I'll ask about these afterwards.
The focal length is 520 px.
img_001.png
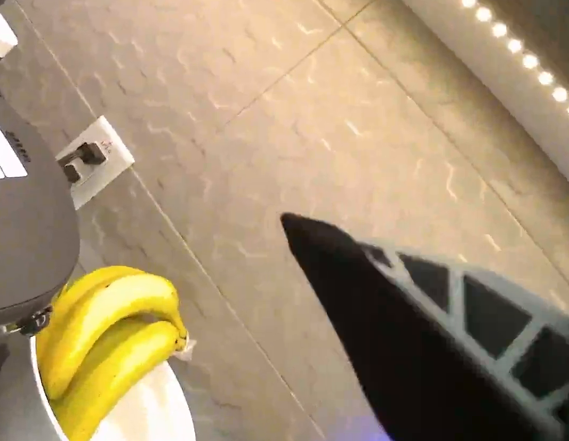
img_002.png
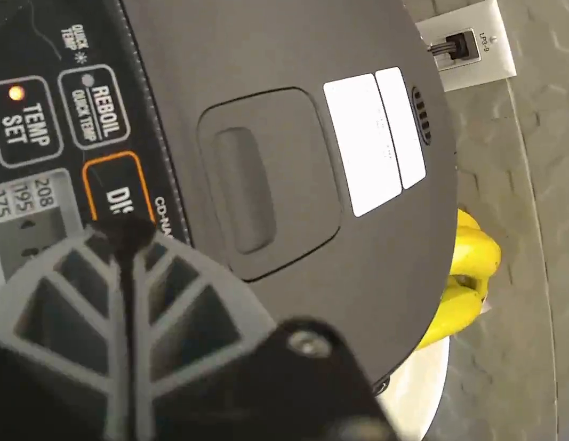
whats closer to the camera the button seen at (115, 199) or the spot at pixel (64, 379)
The spot at pixel (64, 379).
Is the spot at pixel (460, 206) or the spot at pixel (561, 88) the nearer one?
The spot at pixel (561, 88).
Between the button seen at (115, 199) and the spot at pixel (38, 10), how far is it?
58 millimetres.
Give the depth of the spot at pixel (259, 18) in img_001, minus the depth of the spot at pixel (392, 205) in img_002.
356 millimetres.
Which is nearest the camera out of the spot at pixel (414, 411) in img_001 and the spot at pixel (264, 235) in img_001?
The spot at pixel (414, 411) in img_001.
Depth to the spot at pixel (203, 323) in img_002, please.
86 millimetres.
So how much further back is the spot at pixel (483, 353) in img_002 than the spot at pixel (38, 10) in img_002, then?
482 millimetres.
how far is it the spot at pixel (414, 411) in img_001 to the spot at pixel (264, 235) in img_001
531 millimetres.
